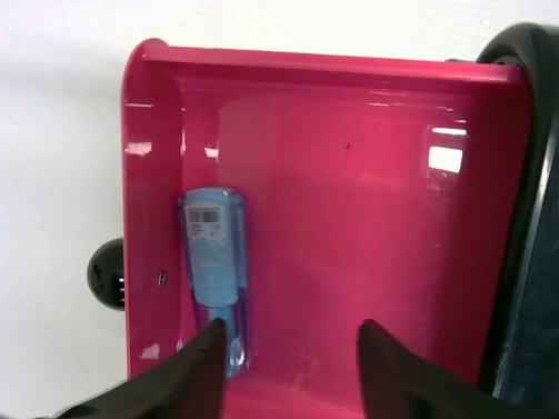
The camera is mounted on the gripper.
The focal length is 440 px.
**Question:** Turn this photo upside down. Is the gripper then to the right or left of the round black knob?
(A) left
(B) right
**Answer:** A

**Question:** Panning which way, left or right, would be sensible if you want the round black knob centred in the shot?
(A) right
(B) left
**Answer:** B

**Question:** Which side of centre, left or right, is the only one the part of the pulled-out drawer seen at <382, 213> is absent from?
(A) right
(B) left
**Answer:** B

